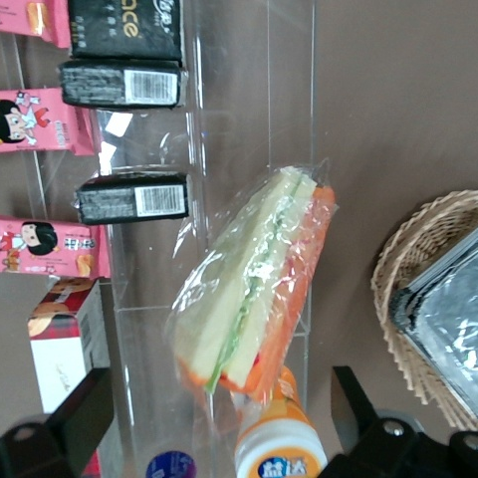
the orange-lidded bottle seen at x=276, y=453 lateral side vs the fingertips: Right
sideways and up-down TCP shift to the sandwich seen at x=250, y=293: 1 cm to the right, 2 cm up
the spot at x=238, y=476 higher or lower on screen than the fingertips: Lower
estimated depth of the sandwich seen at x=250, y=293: 20 cm
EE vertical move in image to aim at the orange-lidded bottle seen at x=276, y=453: Down
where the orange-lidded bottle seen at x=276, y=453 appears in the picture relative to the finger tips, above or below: Below
